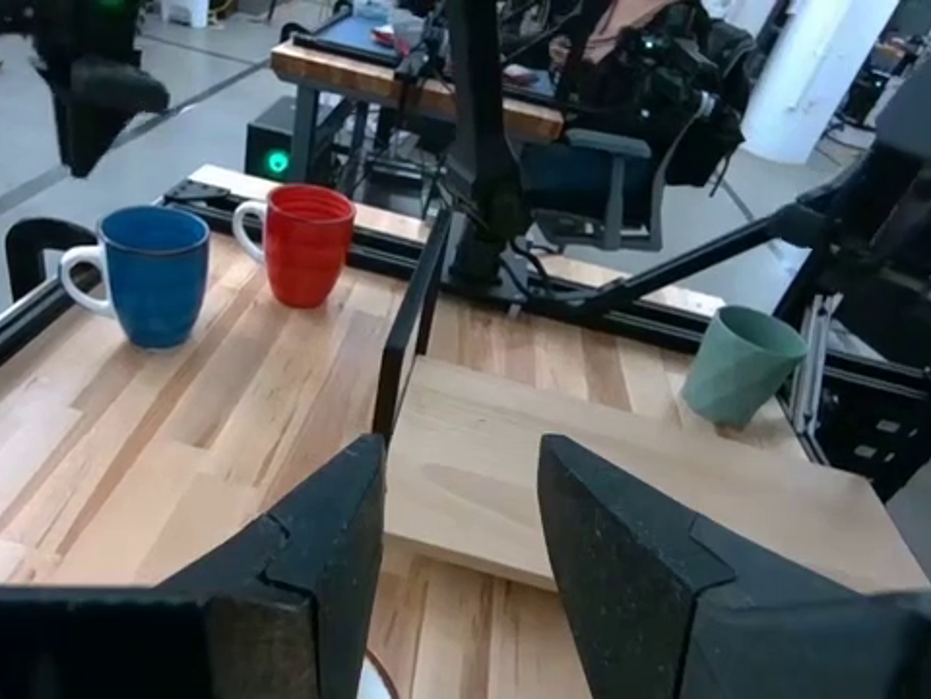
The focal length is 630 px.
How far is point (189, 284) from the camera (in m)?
0.522
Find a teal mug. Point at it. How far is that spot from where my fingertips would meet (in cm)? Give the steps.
Where the fingertips would meet: at (471, 464), depth ≈ 11.0 cm
Teal mug: at (738, 366), depth ≈ 60.0 cm
Ahead = object depth − fingertip depth = 60.0 − 11.0 = 49.0 cm
Right of the fingertips ≈ 30.2 cm
Down from the fingertips ≈ -0.8 cm
Total distance = √(ahead² + right² + down²) = √(49.0² + 30.2² + (-0.8)²) = 57.6 cm
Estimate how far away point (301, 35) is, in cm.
175.9
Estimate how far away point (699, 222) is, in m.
3.521
